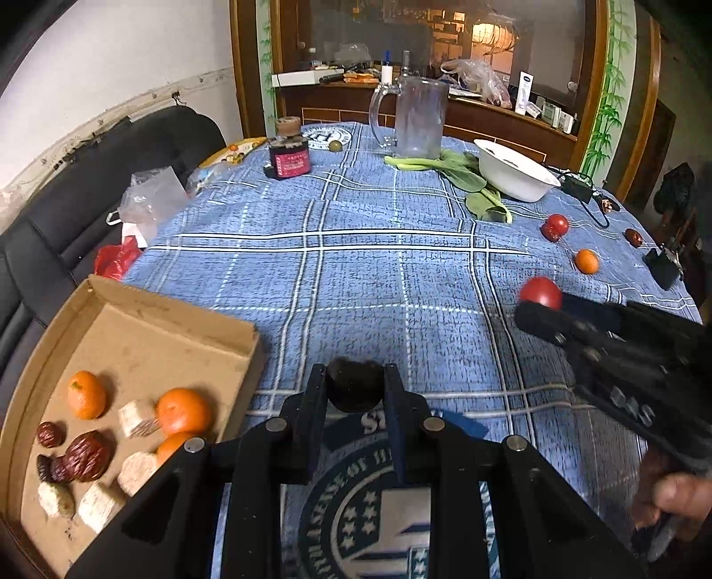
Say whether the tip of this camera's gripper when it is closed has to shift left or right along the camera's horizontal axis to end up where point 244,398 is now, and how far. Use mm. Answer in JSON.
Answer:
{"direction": "left", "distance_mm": 64}

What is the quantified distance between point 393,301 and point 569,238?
0.983 ft

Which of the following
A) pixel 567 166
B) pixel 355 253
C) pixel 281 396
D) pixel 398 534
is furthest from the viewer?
pixel 567 166

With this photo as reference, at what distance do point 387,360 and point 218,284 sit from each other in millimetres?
161

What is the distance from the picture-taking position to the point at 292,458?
6.8 centimetres

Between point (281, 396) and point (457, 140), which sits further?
point (457, 140)

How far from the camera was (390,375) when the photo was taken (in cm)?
11.0

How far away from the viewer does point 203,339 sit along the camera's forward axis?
0.567 feet

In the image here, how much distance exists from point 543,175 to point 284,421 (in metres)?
0.49

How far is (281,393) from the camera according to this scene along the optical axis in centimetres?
16.3

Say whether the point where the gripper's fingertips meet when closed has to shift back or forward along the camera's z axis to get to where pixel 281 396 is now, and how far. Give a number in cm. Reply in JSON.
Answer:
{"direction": "forward", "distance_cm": 3.1}

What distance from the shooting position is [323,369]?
0.12 metres

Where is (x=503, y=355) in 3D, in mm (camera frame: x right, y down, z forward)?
(113, 42, 182)

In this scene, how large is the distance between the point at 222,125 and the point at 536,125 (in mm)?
1484

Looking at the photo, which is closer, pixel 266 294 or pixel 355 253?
pixel 266 294

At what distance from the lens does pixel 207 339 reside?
171mm

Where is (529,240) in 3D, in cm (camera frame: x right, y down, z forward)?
(20.3, -6.9, 26.7)

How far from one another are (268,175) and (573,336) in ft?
1.31

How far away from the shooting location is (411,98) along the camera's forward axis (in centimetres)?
31.6

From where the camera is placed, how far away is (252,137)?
1186mm

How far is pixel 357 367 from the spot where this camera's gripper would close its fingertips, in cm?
1.7

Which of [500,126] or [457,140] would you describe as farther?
[500,126]

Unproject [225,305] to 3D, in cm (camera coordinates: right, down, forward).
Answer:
(-10.7, 0.5, 20.9)

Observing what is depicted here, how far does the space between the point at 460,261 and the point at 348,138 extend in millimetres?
382

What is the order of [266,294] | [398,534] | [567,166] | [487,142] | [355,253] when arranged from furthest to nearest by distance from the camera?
[567,166] → [487,142] → [355,253] → [266,294] → [398,534]

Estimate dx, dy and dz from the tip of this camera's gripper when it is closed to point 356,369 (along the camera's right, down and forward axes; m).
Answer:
(0.001, -0.005, -0.017)

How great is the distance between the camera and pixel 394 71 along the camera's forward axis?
2.503ft
